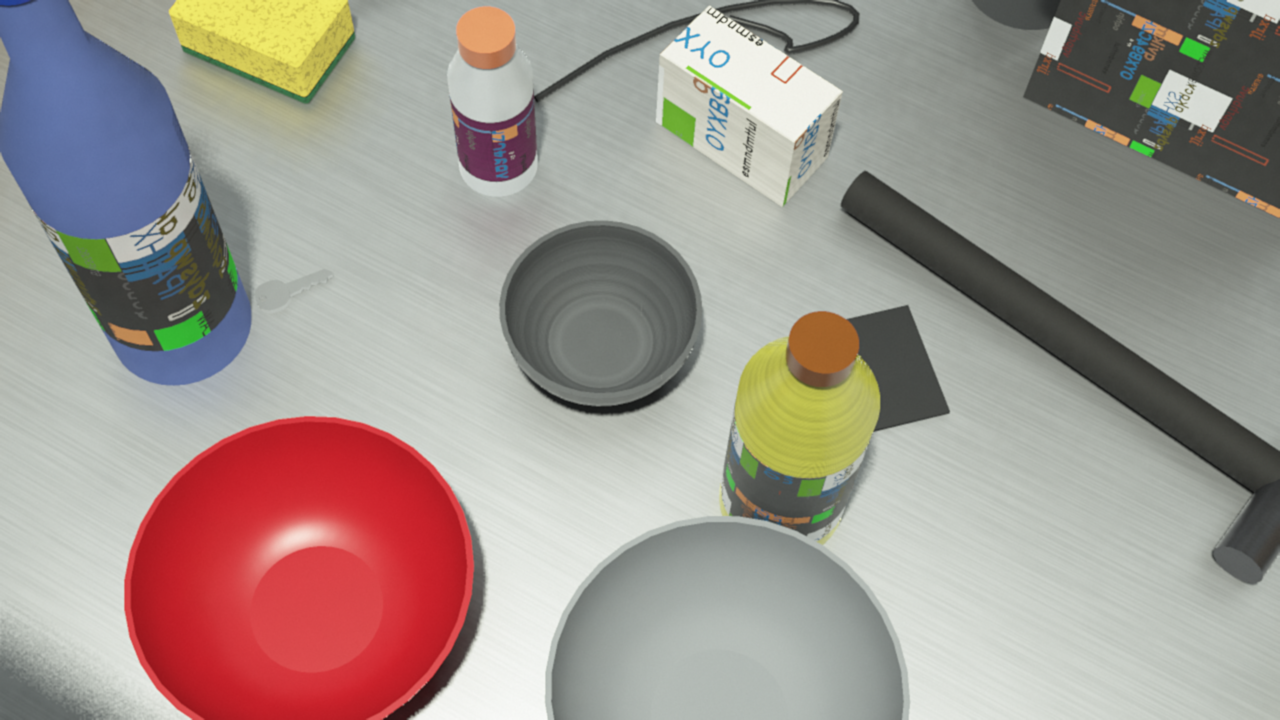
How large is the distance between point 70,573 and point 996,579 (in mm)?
469

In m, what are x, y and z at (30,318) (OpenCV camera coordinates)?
(-0.332, -0.023, 0.876)

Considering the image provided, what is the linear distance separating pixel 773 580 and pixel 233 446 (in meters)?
0.27

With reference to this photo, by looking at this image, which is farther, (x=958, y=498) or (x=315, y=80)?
(x=315, y=80)

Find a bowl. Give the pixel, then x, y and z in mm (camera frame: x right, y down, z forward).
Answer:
(299, 575), at (-171, 108, 808)

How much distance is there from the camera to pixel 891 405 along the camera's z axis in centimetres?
86.1

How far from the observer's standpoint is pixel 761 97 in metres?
0.88

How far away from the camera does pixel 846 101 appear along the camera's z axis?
37.61 inches

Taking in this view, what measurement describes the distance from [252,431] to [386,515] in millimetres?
80

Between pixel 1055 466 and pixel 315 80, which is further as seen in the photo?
pixel 315 80

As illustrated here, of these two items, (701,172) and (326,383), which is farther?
(701,172)

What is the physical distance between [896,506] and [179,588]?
364mm

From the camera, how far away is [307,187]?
0.92 meters

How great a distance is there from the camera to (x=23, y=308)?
0.88 metres

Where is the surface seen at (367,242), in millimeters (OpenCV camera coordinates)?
(-153, -66, 903)

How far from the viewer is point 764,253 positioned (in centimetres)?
90.6

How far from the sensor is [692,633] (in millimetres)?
798

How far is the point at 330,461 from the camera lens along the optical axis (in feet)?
2.65
